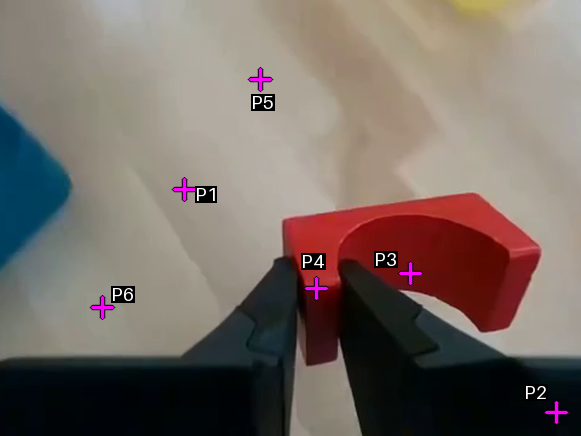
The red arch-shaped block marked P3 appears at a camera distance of 127 mm.
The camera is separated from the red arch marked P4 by 93 mm.
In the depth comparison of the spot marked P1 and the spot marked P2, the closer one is the spot marked P2.
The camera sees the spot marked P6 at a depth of 230 mm.
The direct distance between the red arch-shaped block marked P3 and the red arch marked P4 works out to 47 mm.
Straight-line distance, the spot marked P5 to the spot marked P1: 94 mm.
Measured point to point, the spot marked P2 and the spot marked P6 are 240 mm apart.
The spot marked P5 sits 271 mm from the camera.
